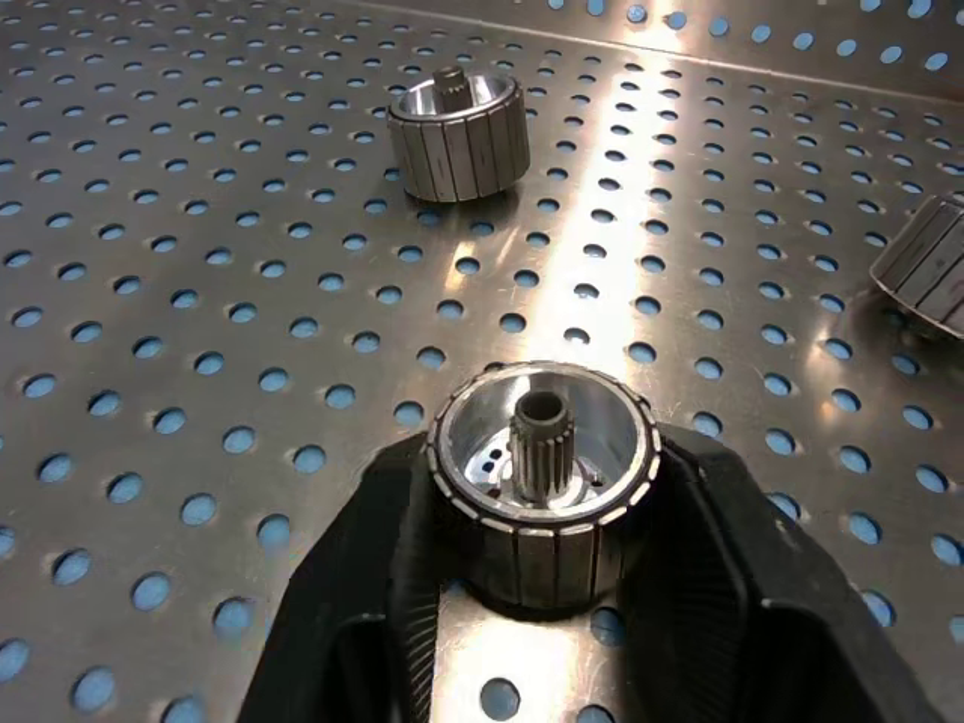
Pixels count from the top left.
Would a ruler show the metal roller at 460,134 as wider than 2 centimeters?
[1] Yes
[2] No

[1]

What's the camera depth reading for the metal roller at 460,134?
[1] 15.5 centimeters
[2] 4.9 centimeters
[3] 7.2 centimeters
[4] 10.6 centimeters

[1]

